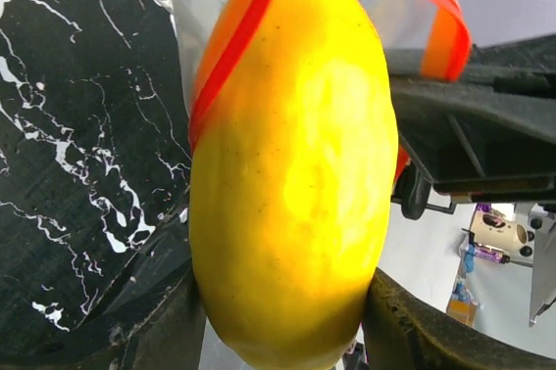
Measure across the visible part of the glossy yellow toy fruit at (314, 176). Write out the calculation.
Actual size ≈ 5.2 cm
Edge pixels: (193, 159), (392, 187)
Apparent size = √((392 - 193)² + (187 - 159)²) = 201 px
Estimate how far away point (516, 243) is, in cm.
274.6
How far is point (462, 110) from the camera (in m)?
0.15
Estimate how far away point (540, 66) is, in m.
0.15
